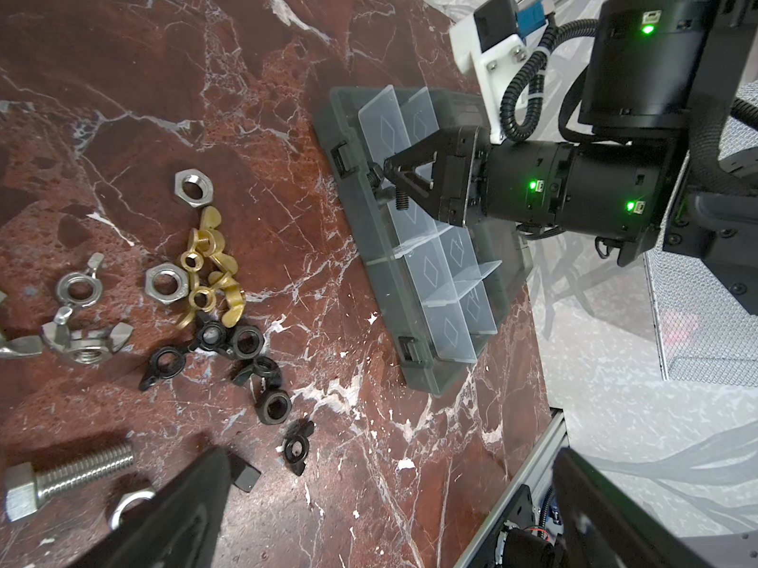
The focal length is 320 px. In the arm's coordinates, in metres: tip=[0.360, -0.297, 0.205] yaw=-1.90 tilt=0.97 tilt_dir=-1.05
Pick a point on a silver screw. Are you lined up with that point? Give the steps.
Silver screw: at (69, 478)
Spot straight below the gripper: (201, 403)
Offset right in the picture: about -0.062 m
Offset up in the picture: about -0.028 m
Picture right, in the arm's axes = (cos(yaw), sin(yaw)) = (cos(-1.90), sin(-1.90)) = (-0.323, -0.946)
Picture up, in the arm's axes = (-sin(yaw), cos(yaw)) = (0.946, -0.323)
Move = offset right * picture right + offset up * picture up = -0.062 * (-0.323, -0.946) + (-0.028) * (0.946, -0.323) = (-0.006, 0.068) m
Goal = tip + move = (0.360, -0.297) + (-0.006, 0.068) = (0.354, -0.229) m
Distance to move = sqrt((-0.006)^2 + 0.068^2) = 0.068 m
Lined up (within 0.02 m)? 0.068 >= 0.02, so no
